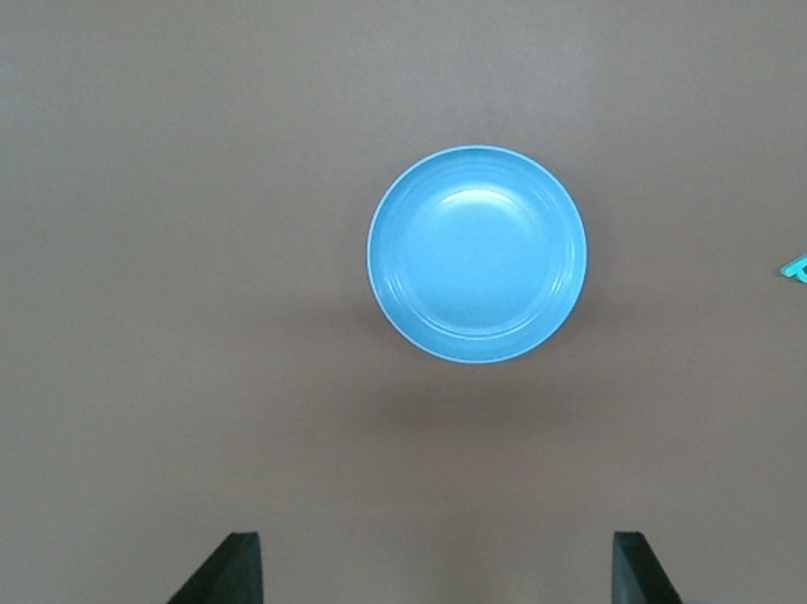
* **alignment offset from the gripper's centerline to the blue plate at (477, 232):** right: 10 mm, up: 108 mm
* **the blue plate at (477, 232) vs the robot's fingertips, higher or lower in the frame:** higher
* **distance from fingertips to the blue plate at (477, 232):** 412 mm
